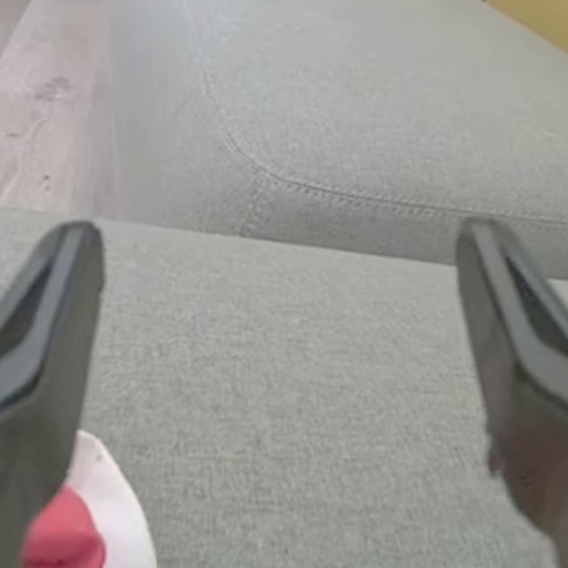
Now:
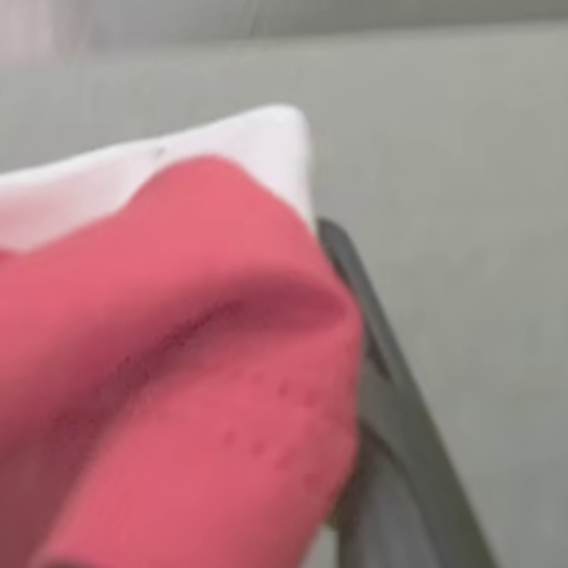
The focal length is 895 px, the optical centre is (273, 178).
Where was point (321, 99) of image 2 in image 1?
[271, 273]
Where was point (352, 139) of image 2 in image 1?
[286, 301]
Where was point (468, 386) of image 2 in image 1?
[322, 456]
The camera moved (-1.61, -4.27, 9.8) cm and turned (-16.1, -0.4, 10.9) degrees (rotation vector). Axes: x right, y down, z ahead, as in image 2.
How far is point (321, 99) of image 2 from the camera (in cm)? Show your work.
Match in image 1: (271, 273)
Lens distortion: small
Corrected for the turn = (271, 273) rotated by (16.1, 0.4, -10.9) degrees = (271, 19)
Disparity in y = 19 - 99 = -80 px
Pixels from centre = 19 - 178 = -159 px
Depth = (focal length * move down - pixels from centre * move ahead) / disparity = (895 * (-4.27) - (-159) * 9.8) / (-80) = (-3821.65 - (-1558.2)) / (-80) = -2263.45 / (-80) = 28.3 cm
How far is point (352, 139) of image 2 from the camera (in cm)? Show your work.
Match in image 1: (286, 301)
Lens distortion: small
Corrected for the turn = (286, 301) rotated by (16.1, 0.4, -10.9) degrees = (291, 44)
Disparity in y = 44 - 139 = -95 px
Pixels from centre = 44 - 178 = -134 px
Depth = (focal length * move down - pixels from centre * move ahead) / disparity = (895 * (-4.27) - (-134) * 9.8) / (-95) = (-3821.65 - (-1313.2)) / (-95) = -2508.45 / (-95) = 26.4 cm
